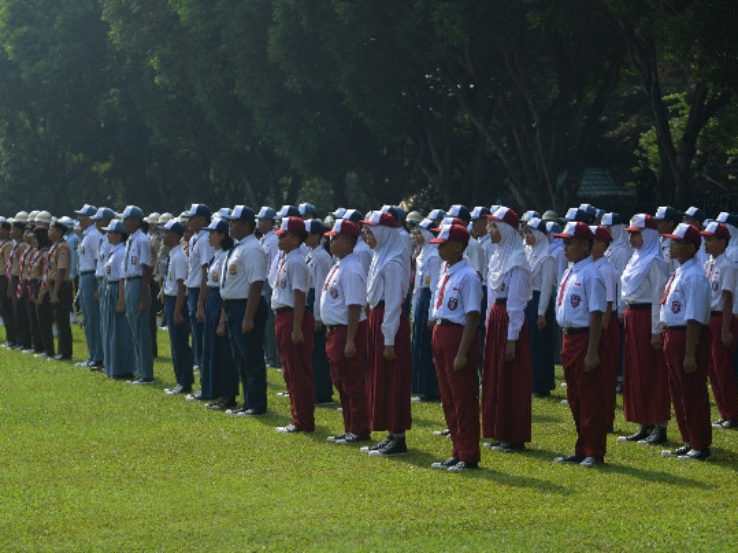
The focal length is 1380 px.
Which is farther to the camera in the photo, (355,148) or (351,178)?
(351,178)

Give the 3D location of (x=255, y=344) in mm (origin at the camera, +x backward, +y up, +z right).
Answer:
(-14735, -724, -1213)

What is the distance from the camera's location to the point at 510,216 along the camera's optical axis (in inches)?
509

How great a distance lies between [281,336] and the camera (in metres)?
14.0

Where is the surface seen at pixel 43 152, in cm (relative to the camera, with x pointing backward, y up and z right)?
(-6231, 559, -1471)

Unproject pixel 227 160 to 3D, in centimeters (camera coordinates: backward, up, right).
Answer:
(-4770, 400, -487)

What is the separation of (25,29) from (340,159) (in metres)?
20.4

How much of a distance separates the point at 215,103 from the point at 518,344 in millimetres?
31102

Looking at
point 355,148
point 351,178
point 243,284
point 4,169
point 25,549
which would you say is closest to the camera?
point 25,549

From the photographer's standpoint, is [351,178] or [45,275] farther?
[351,178]

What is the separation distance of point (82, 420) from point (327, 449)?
10.8ft

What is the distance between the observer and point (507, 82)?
3447 centimetres

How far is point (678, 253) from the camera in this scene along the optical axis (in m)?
12.0

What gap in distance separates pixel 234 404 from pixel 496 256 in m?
4.17

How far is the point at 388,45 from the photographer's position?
32.9 metres

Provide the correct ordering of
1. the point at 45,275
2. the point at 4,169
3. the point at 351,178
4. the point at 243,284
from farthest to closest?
the point at 4,169 → the point at 351,178 → the point at 45,275 → the point at 243,284

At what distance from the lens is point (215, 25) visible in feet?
127

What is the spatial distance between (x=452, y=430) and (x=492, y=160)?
29321 millimetres

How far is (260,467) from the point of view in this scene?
11.6 metres

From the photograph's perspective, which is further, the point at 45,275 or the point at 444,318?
the point at 45,275

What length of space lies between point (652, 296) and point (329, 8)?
21.1m

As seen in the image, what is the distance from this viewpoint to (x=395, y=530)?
9.07 m

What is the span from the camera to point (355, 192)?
58.6 m
